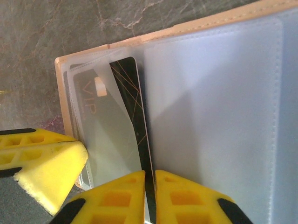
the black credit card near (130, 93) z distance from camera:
9.6 cm
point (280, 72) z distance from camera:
6.1 cm
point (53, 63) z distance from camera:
16.0 cm
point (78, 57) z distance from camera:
11.9 cm
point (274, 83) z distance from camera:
6.3 cm
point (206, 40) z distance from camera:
7.5 cm
